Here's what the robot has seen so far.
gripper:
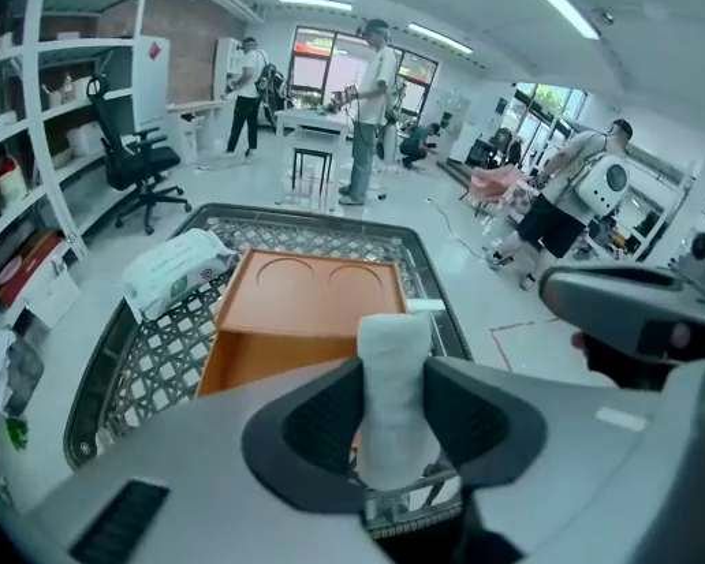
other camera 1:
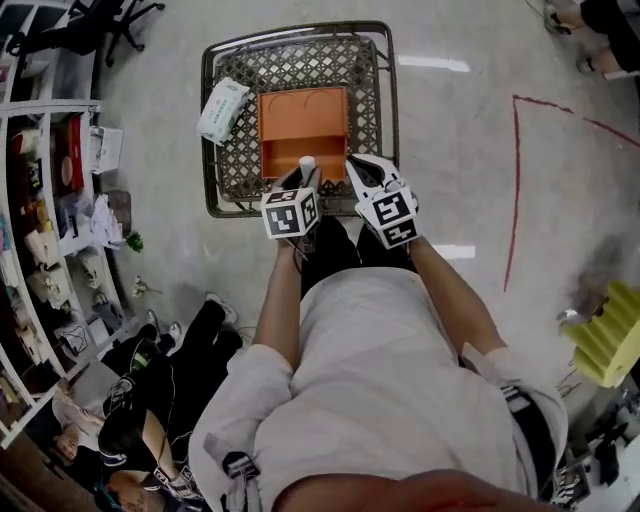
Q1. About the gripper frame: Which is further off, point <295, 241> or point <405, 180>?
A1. Point <405, 180>

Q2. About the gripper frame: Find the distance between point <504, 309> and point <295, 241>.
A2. 1.61m

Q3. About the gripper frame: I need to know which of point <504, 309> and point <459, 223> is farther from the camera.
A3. Point <459, 223>

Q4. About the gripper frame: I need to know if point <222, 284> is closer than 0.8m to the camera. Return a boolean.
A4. True

